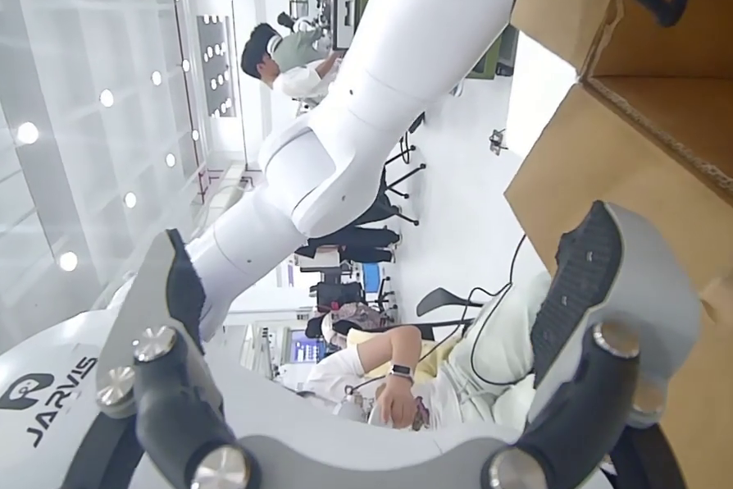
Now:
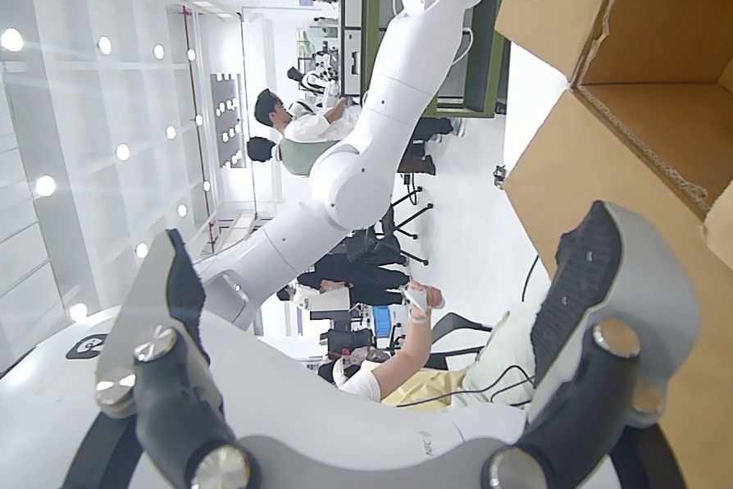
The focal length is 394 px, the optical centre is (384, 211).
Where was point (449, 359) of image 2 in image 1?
[436, 330]
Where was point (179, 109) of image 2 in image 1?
[165, 53]
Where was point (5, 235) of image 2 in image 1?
out of view
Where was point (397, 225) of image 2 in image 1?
[389, 184]
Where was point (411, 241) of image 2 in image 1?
[402, 200]
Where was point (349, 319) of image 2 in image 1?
[339, 272]
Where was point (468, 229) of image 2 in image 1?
[461, 192]
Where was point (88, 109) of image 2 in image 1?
[69, 52]
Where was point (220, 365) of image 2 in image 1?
hidden
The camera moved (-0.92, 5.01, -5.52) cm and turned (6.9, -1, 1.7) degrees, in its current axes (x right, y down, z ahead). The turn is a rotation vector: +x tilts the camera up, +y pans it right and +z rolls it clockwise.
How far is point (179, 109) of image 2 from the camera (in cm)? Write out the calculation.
In image 1: (165, 53)
Lens distortion: small
With the camera's turn undone = (165, 53) rotated by (-6.9, 1, -1.7) degrees = (178, 113)
Disparity in y = 113 − 109 = 4 px, too small to triangulate
Depth ≈ 636.3 cm
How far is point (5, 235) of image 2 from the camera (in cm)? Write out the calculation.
In image 1: out of view, so can't triangulate
Depth ≈ 401.6 cm
